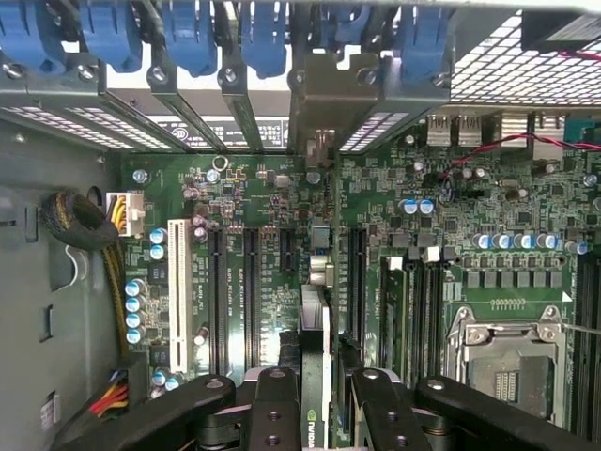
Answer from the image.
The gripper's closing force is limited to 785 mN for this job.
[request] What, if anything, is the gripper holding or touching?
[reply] The gripper appears to be holding an upright expansion card marked NVIDIA.
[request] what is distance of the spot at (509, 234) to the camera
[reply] 22.3cm
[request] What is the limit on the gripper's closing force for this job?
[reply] 785 mN
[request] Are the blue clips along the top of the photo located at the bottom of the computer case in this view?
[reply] No, they are not.
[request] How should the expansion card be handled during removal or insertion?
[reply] Hold it by its edges and keep it straight.
